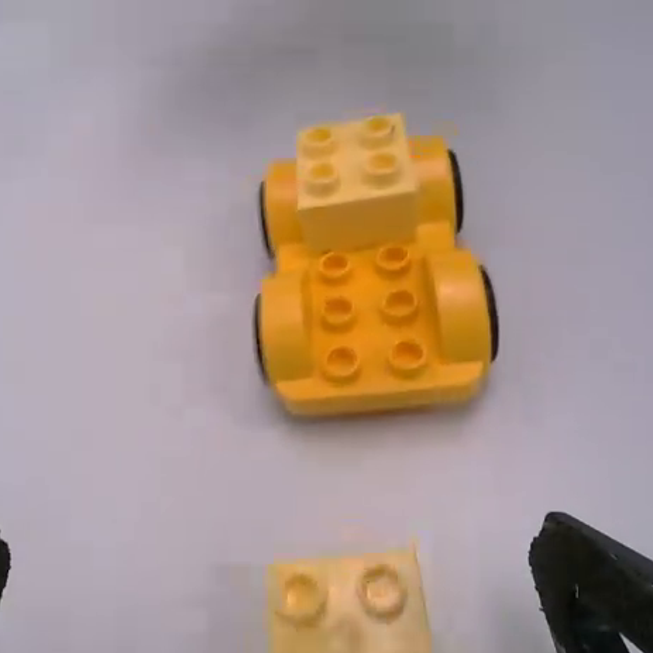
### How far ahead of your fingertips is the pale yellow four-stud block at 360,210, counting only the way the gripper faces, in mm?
79 mm

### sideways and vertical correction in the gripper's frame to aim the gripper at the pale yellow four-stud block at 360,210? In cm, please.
right by 2.6 cm; up by 4.0 cm

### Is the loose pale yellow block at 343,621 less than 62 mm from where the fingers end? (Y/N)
Y

